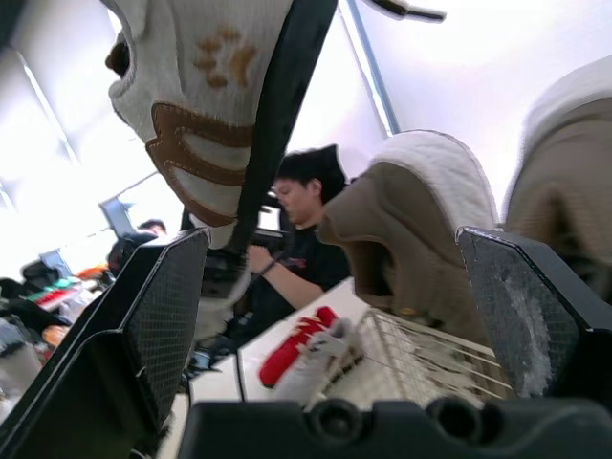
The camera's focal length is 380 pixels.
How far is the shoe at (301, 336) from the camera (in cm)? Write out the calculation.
Physical size ≈ 16.1 cm
Opposite edges: (261, 380), (329, 307)
Size in pixels = √((329 − 261)² + (380 − 307)²) = 100 px
Distance from the camera = focal length × physical size ÷ size in pixels = 380 × 16.1 ÷ 100 = 61.2 cm
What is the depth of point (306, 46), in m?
0.095
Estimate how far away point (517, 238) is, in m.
0.083
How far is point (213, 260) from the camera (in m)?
0.245
